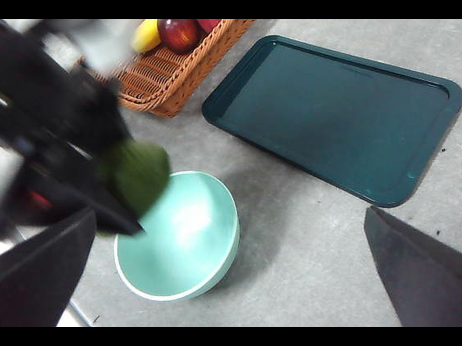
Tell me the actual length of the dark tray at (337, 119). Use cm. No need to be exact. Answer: Around 27 cm.
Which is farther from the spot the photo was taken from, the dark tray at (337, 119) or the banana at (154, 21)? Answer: The banana.
